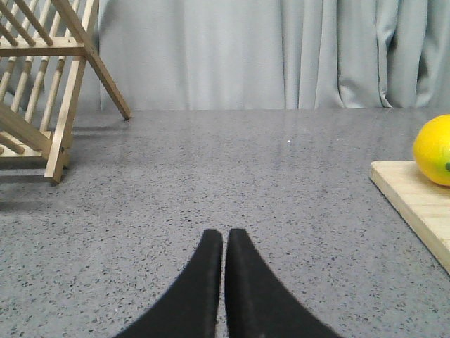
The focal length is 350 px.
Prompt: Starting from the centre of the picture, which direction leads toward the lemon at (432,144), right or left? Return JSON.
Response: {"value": "right"}

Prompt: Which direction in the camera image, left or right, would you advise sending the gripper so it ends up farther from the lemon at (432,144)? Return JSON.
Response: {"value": "left"}

